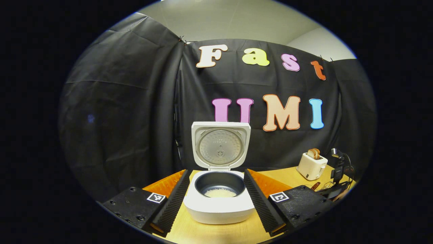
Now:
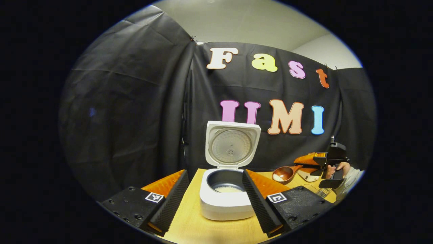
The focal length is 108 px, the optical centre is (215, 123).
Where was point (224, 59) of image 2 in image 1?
[213, 57]
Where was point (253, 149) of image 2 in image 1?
[244, 149]
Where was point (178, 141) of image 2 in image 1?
[171, 143]
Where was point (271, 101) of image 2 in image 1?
[265, 97]
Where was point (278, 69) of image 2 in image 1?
[270, 63]
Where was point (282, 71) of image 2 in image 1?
[275, 65]
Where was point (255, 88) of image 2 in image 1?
[247, 84]
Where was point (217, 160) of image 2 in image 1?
[206, 162]
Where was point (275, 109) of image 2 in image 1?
[270, 104]
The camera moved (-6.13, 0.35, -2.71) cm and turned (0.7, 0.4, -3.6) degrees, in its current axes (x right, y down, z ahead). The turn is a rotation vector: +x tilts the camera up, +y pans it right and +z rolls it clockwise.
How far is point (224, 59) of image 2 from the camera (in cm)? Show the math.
Same point in image 1: (213, 57)
Lens distortion: too large to triangulate
Depth ≈ 82.8 cm
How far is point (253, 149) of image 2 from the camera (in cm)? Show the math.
Same point in image 1: (244, 149)
Lens distortion: too large to triangulate
Depth ≈ 46.2 cm
